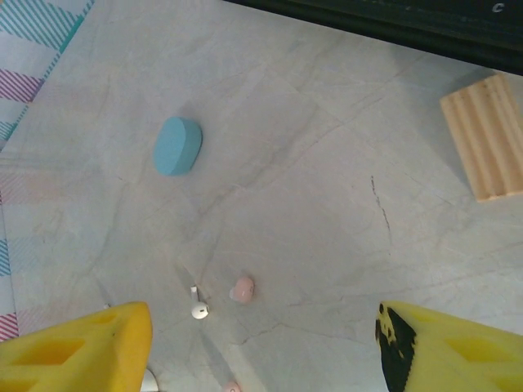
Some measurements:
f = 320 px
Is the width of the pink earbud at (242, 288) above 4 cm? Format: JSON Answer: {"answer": false}
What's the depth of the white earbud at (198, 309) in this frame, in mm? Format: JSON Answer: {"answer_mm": 306}
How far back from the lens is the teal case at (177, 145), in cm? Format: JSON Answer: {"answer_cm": 29.8}
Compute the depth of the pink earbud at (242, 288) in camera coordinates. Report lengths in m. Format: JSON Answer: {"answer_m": 0.270}
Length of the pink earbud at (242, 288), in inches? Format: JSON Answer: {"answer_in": 1.0}
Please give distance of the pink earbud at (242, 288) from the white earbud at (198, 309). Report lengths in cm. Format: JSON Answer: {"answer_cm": 6.5}
